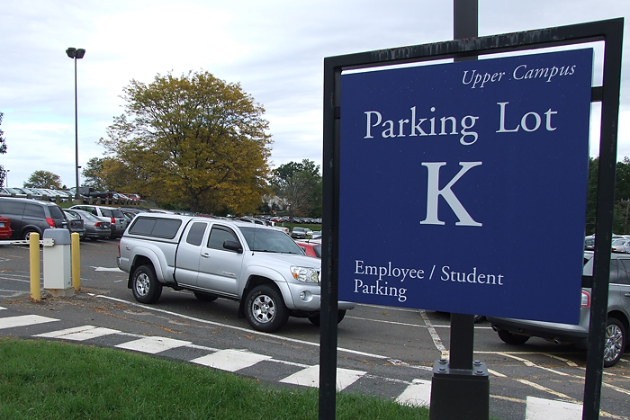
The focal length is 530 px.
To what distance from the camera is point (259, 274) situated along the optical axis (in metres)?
9.34

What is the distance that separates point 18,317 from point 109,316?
4.84 feet

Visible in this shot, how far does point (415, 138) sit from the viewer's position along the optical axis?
10.4 ft

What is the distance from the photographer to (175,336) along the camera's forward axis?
8203 millimetres

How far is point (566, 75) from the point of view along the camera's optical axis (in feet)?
9.39

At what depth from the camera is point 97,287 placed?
42.9 ft

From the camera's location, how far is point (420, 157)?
3164 millimetres

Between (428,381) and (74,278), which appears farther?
(74,278)

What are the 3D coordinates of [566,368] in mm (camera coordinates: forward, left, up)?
(7664, -3638, -2291)

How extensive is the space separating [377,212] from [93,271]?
14813 millimetres

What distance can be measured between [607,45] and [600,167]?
2.13 ft

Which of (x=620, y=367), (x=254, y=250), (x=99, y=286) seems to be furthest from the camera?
(x=99, y=286)

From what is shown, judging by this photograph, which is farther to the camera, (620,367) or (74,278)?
(74,278)

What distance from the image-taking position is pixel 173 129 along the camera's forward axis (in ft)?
118

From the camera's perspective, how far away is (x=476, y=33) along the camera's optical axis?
3359mm

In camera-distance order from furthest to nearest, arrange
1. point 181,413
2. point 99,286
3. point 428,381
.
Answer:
point 99,286
point 428,381
point 181,413

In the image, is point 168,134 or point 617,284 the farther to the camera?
point 168,134

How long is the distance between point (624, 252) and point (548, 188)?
758 centimetres

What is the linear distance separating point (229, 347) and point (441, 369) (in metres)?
4.74

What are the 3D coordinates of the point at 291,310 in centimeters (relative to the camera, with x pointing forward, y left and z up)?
(905, 41, -172)

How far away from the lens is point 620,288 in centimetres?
829

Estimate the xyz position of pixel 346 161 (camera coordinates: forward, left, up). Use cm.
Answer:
(335, -20, 31)

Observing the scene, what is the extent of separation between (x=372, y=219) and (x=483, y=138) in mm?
815
